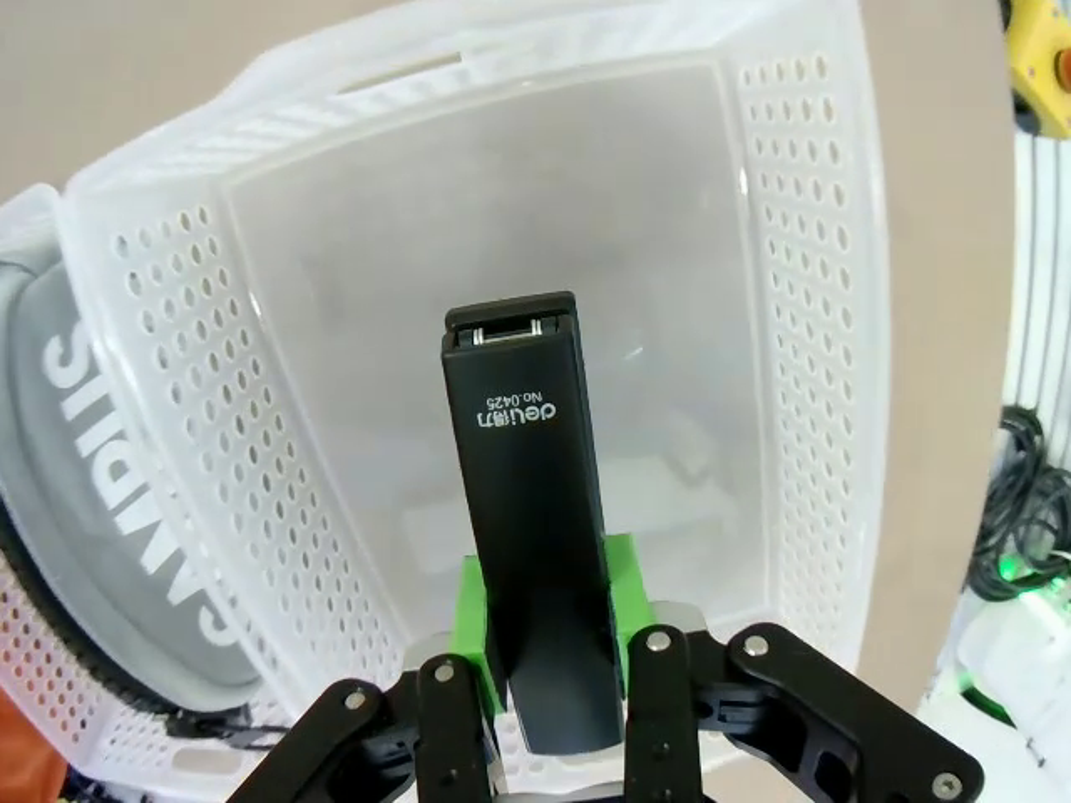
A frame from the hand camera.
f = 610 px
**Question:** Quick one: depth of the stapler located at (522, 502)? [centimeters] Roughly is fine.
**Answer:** 13 centimeters

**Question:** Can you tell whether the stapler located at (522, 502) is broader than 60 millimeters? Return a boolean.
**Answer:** false

